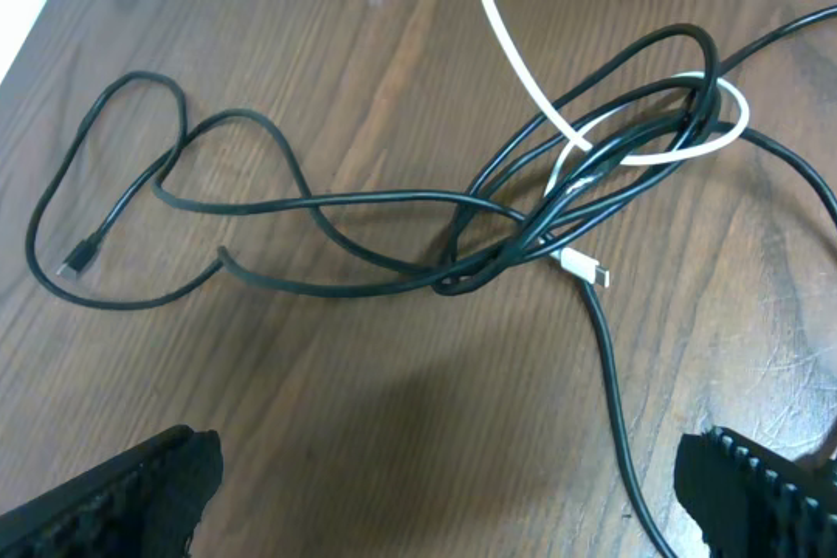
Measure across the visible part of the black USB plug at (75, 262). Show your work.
True size ≈ 3.2 cm
Endpoints: (64, 276), (95, 239)
Size in pixels = sqrt((95 - 64)^2 + (276 - 239)^2) = 48 px
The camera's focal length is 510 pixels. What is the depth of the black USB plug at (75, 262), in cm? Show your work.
Depth = focal length * true size / size in pixels = 510 * 3.2 / 48 = 34.0 cm
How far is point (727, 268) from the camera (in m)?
0.22
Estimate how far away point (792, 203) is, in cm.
21.7
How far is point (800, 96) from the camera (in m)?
0.23
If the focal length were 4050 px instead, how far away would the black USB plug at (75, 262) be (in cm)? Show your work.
Depth = focal length * true size / size in pixels = 4050 * 3.2 / 48 = 270.0 cm
